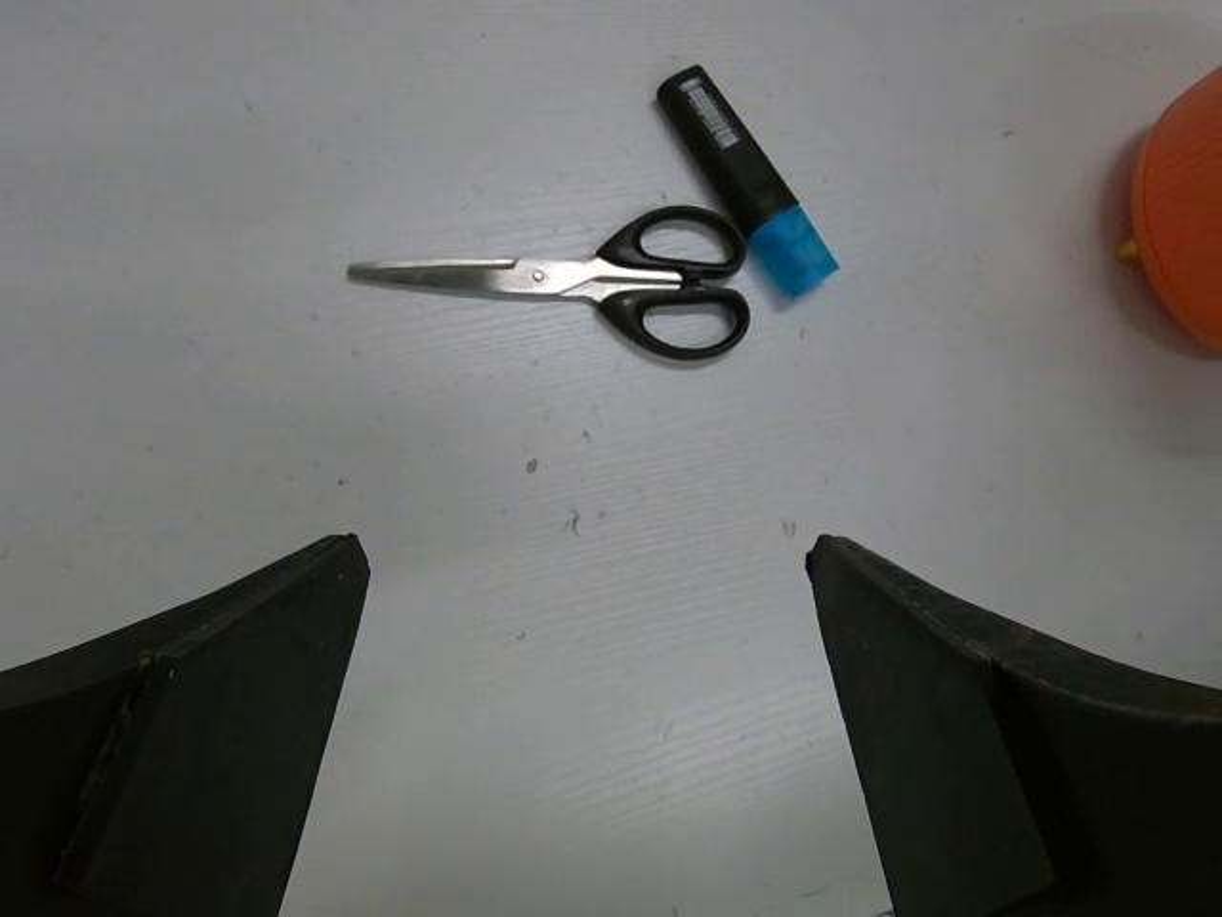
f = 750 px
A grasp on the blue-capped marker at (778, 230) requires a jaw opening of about 2.4 cm.
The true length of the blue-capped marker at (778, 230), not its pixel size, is 10.3 cm.
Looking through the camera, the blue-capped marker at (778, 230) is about 30.3 cm away.
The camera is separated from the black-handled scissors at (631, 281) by 29.9 cm.
